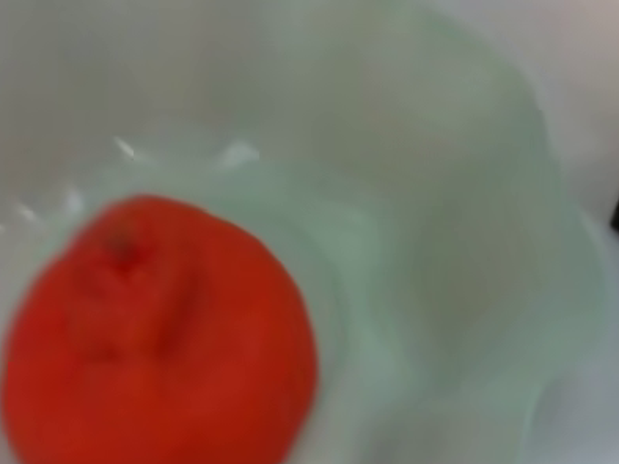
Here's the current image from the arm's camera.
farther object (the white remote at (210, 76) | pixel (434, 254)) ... Not in view.
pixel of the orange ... (157, 379)
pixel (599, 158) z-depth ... 0.31 metres.
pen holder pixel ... Not in the image.
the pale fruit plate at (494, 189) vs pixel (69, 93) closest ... The pale fruit plate at (494, 189).
